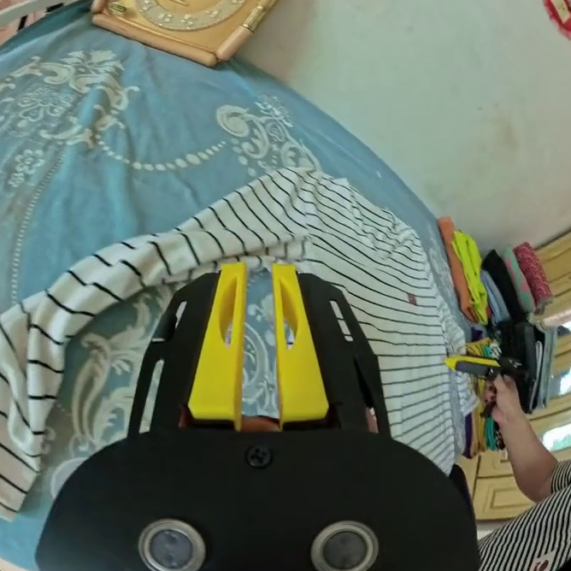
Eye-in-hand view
> distance from camera to the surface at 154,169? Give it in centimeters.
about 25.4 cm
> I'd like to know which is nearer the camera: the surface at 313,417 or the surface at 372,134.
the surface at 313,417
> How far does the surface at 189,201 lie from the point of view of this shot? Give it in centimeters.
about 27.3 cm
> Camera-to-surface at 78,152 range? Give it in centimeters.
about 19.2 cm
